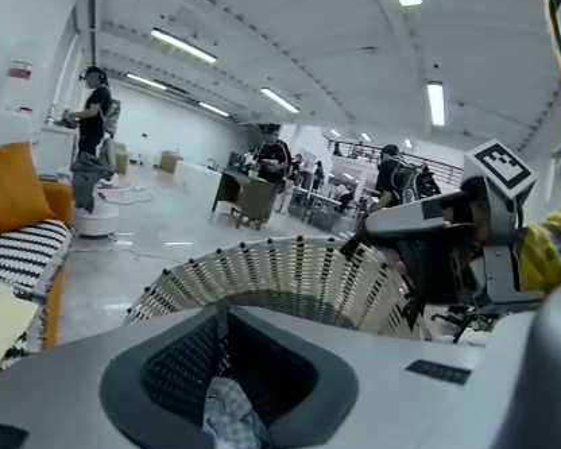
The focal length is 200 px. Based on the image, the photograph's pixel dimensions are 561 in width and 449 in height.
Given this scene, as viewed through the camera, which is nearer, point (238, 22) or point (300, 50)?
point (238, 22)

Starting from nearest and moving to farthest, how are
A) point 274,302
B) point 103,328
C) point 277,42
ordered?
point 274,302
point 103,328
point 277,42

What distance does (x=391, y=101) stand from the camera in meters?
3.283

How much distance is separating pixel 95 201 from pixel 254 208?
6.993ft

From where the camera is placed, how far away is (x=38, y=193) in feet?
1.418

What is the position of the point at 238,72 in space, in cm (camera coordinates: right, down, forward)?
(-73.7, -327.7, 363.0)

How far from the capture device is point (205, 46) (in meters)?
2.742

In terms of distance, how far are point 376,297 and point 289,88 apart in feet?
15.705

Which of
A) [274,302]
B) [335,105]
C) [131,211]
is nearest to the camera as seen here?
[274,302]

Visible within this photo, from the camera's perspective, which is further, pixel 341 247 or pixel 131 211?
pixel 131 211

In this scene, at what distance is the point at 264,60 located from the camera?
9.893ft

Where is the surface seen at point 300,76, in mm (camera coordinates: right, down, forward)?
(493, -2664, 3252)

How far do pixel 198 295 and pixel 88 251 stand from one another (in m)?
1.329

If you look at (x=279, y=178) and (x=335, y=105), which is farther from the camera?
(x=335, y=105)

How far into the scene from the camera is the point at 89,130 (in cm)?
134.8

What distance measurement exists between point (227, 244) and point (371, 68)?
3.227 m

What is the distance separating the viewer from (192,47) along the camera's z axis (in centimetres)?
231.2

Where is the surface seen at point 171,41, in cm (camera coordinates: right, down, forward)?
(-147.3, -285.5, 209.9)

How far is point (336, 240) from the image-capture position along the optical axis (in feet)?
0.877

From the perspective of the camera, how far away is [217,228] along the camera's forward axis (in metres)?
2.454

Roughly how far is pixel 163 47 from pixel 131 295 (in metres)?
4.396

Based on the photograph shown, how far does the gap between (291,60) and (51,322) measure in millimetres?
4052

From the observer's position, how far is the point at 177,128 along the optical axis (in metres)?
4.887
